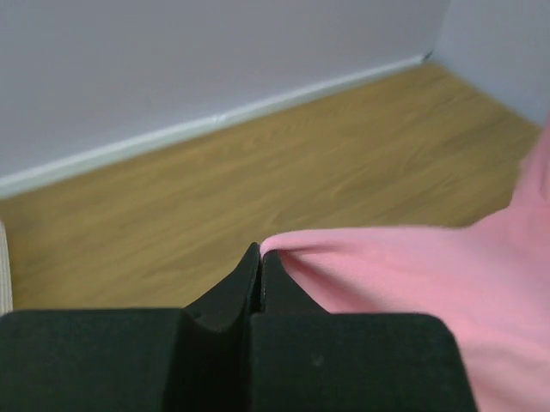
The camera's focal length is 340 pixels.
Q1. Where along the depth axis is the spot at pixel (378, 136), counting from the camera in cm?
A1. 56.2

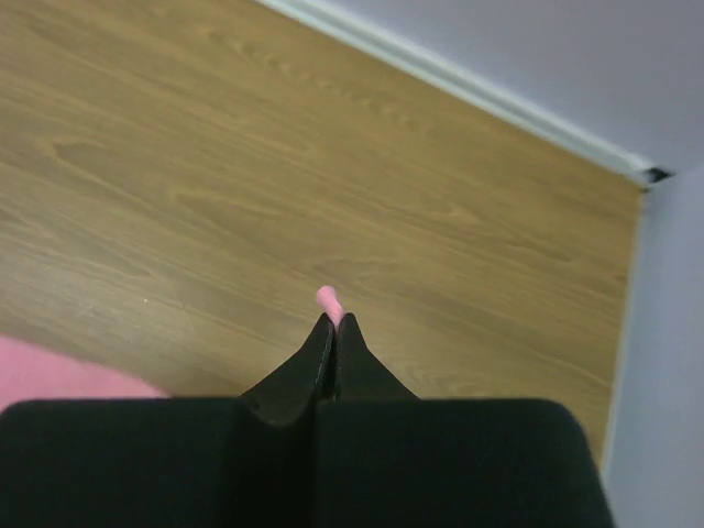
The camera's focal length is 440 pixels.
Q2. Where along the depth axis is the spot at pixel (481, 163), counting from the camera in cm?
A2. 45.7

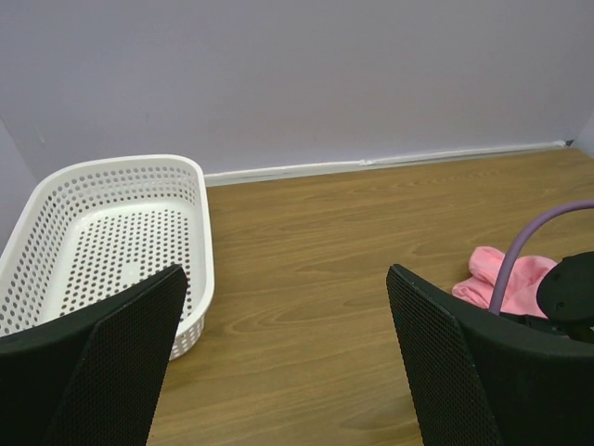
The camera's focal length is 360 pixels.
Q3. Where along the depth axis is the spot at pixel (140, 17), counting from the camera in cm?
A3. 51.1

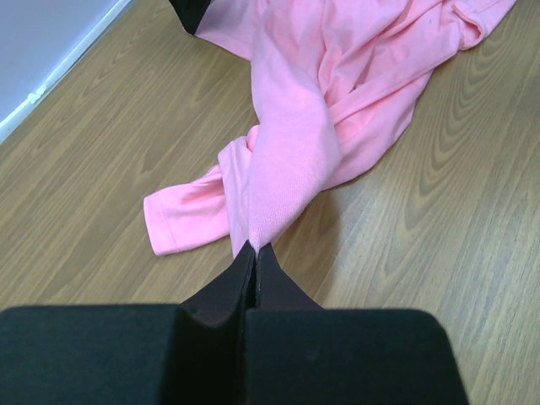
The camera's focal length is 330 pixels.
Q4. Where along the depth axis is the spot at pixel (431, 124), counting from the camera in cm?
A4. 32.4

